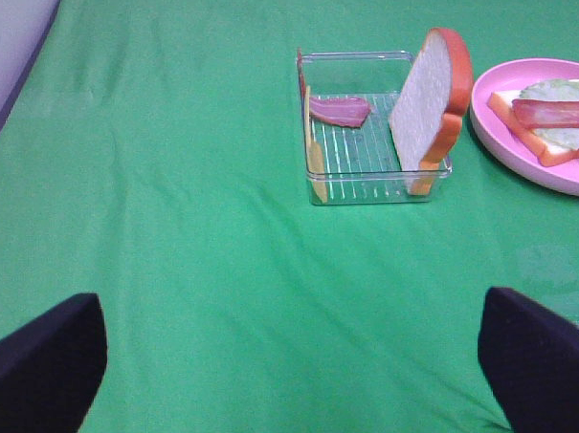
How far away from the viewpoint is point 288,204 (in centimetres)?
46.4

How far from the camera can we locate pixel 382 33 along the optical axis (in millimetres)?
652

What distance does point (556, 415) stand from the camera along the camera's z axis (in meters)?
0.09

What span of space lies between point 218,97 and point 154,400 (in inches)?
13.68

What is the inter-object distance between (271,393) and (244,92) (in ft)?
1.17

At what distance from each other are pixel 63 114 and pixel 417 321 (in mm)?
442

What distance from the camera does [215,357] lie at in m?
0.37

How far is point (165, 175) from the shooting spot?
48.5cm

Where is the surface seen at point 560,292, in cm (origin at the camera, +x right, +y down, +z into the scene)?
(23.0, 6.5, 40.7)

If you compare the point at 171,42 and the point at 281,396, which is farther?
the point at 171,42

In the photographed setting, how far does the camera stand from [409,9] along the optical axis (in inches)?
27.26

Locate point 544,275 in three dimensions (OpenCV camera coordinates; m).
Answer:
(0.222, 0.052, 0.417)

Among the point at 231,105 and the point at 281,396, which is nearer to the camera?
the point at 281,396

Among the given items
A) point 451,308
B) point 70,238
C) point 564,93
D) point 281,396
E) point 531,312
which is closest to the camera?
point 531,312

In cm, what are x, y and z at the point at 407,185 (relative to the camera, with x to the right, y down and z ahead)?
(11.3, -3.0, 45.4)

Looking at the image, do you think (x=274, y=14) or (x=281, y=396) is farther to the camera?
(x=274, y=14)

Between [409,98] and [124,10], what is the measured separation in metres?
0.45

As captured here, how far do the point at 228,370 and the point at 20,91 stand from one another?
1.419 ft

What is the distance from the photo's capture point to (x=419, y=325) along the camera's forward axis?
387mm

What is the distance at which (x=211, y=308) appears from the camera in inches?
15.55

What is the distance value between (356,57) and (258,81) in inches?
4.83

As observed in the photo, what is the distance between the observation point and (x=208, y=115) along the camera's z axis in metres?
0.54

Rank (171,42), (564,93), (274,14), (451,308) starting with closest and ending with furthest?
(451,308), (564,93), (171,42), (274,14)
